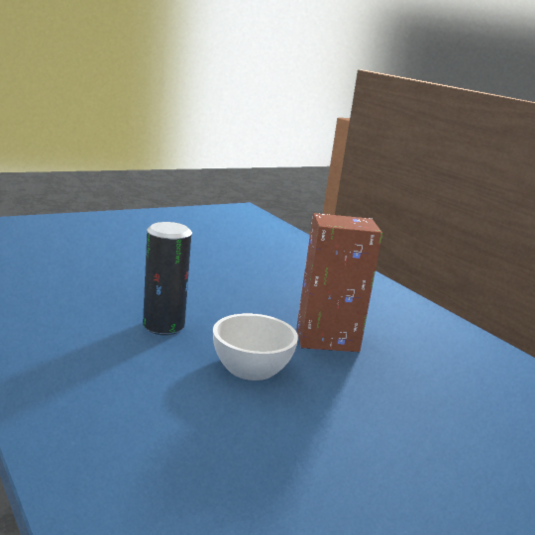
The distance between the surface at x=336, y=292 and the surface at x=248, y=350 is 15.0 cm.
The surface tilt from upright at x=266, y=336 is 22°.
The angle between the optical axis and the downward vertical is 69°.
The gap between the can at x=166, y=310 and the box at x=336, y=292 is 14.8 cm.
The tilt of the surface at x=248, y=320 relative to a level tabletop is 81°.
